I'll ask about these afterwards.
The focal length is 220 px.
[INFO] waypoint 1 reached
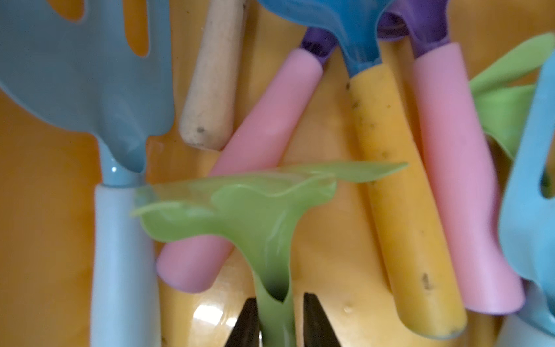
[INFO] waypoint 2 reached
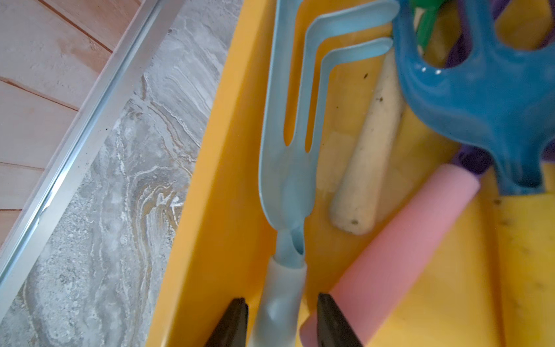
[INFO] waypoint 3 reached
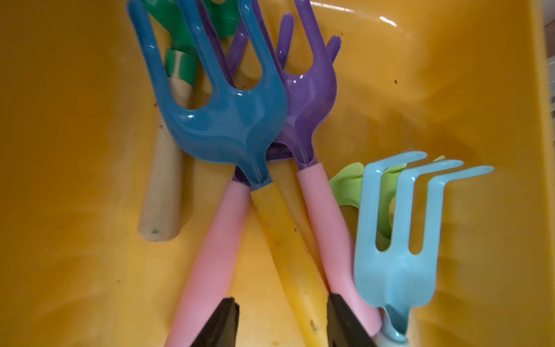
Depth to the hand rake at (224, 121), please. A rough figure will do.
About 114mm
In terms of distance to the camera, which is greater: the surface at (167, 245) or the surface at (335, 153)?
The surface at (335, 153)
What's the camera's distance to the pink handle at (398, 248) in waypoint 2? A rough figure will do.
About 90mm
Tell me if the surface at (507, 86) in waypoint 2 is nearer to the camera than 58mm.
No
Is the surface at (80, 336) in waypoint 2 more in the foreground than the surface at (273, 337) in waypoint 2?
No
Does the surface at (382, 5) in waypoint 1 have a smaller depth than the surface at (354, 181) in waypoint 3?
Yes
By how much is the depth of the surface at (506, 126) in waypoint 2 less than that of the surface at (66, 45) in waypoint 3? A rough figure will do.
37mm
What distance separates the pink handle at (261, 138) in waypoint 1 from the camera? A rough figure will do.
About 88mm
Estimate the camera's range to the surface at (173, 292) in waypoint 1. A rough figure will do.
About 106mm
